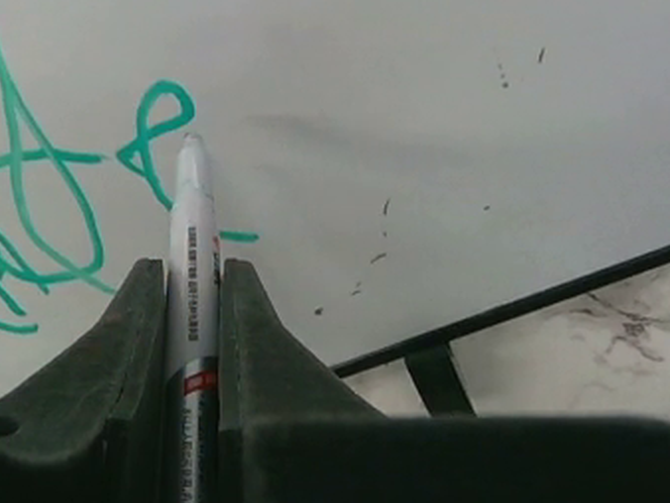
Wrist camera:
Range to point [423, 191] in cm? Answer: 21.9
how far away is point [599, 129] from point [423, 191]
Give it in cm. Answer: 4.8
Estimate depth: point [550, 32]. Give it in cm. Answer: 19.5
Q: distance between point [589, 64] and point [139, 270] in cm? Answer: 12.8
